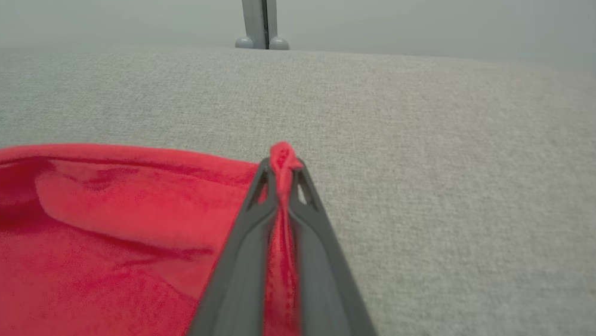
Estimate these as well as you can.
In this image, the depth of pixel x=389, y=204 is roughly 15.8 cm.
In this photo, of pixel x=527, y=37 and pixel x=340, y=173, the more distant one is pixel x=527, y=37.
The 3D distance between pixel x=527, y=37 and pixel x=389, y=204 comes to 54.3 cm.
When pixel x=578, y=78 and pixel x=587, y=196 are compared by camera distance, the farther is pixel x=578, y=78.
